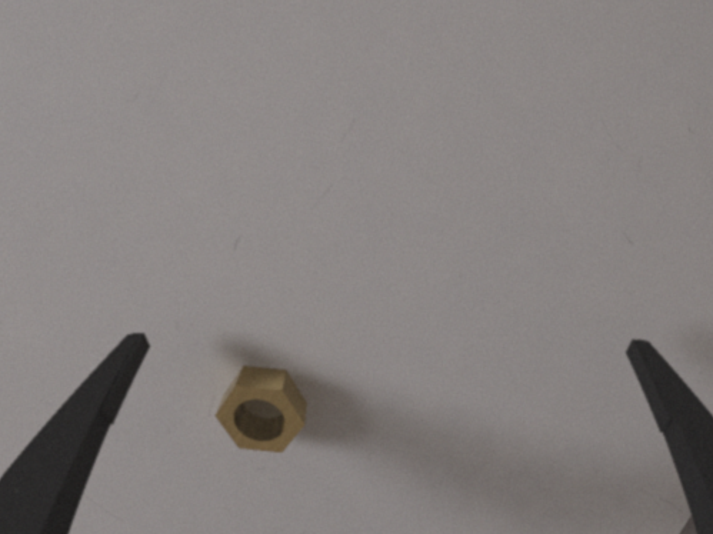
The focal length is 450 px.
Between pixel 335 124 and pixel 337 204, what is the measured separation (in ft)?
0.058

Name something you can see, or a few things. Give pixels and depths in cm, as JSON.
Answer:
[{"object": "nut", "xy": [260, 427], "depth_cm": 11.2}]

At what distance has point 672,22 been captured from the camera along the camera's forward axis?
0.088 m

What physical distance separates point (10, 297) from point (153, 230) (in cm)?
5.4

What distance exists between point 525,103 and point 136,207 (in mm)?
94

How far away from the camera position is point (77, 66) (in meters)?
0.088

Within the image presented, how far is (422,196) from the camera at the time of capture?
0.101 metres

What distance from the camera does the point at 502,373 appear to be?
0.115 m

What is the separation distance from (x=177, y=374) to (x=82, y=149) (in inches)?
2.45

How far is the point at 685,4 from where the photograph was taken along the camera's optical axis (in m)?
0.087

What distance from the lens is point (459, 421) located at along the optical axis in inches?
4.67

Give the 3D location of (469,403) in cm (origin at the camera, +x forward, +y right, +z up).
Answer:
(11.7, 3.0, -3.7)

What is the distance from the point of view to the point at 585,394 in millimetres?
119

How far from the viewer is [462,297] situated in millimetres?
108

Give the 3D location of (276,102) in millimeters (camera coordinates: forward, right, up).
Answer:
(94, -18, 36)

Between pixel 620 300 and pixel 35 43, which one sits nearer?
pixel 35 43
